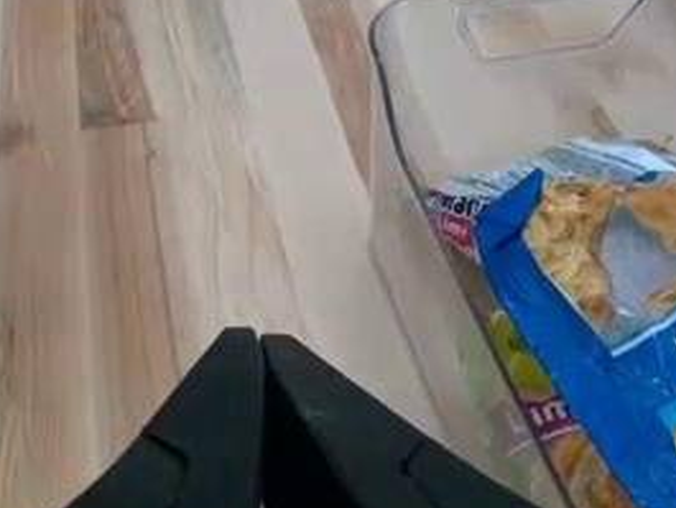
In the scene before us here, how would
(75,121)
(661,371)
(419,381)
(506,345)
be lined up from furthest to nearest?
(75,121), (419,381), (506,345), (661,371)

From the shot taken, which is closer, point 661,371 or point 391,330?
point 661,371

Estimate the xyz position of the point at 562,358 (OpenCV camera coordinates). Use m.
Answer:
(0.055, 0.026, 0.225)

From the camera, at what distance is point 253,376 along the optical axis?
8.9 centimetres

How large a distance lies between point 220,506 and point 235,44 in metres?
0.425

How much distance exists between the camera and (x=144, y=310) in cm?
34.5

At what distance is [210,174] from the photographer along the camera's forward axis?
1.302 ft

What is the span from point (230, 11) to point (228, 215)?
159mm

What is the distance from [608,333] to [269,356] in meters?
0.147

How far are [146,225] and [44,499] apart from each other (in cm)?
13.3

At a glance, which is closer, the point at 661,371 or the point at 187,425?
the point at 187,425

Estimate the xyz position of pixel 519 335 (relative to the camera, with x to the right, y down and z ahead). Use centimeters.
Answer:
(4.8, 2.2, 24.4)

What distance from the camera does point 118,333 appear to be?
33.6 centimetres

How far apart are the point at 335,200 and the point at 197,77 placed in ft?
0.367

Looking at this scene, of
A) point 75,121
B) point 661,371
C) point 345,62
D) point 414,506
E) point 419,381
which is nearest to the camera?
point 414,506

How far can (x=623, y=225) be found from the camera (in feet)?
0.771

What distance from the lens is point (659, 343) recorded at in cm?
22.1

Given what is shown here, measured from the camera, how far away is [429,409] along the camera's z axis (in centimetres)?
33.0

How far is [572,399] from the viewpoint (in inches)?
8.72

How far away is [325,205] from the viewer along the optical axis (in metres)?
0.390

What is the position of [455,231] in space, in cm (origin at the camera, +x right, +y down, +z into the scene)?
(3.4, -0.7, 25.9)

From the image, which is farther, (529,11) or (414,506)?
(529,11)

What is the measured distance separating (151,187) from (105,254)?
0.044 metres
